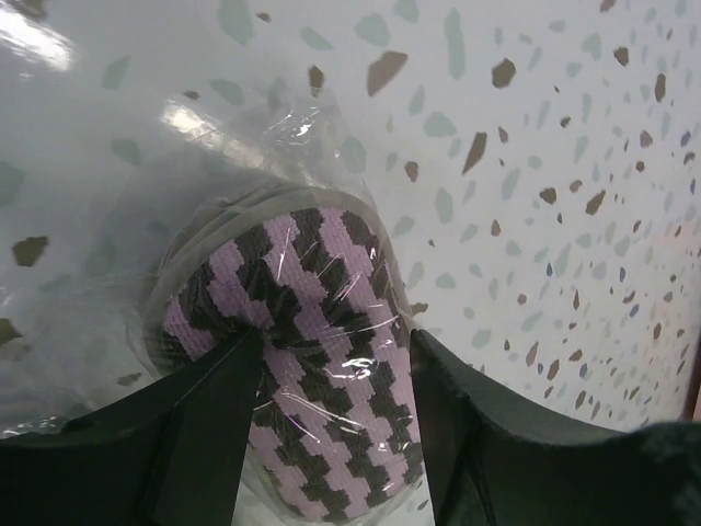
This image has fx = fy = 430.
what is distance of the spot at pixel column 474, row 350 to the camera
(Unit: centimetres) Depth: 28.9cm.
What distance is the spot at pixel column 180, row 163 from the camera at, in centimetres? Somewhere near 16.3cm.
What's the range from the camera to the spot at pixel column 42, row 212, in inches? Somewhere near 5.7in.
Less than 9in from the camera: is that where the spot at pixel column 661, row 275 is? no
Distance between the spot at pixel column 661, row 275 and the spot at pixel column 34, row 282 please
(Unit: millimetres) About 484mm apart.
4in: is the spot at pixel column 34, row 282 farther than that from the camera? yes
